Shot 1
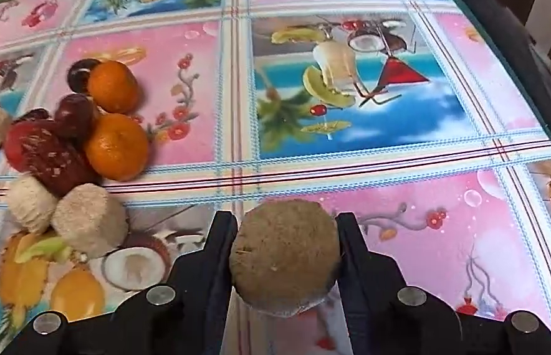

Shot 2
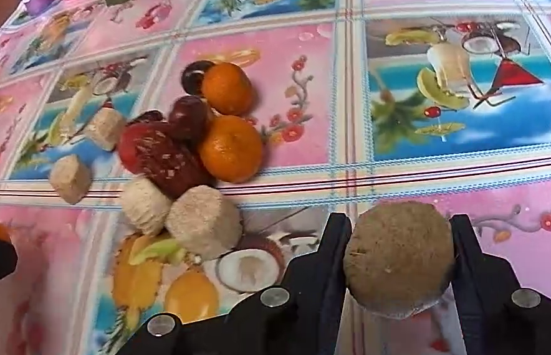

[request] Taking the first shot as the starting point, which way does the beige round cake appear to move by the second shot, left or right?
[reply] right
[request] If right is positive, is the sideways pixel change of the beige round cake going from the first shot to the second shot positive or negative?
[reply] positive
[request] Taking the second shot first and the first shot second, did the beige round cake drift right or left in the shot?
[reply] left
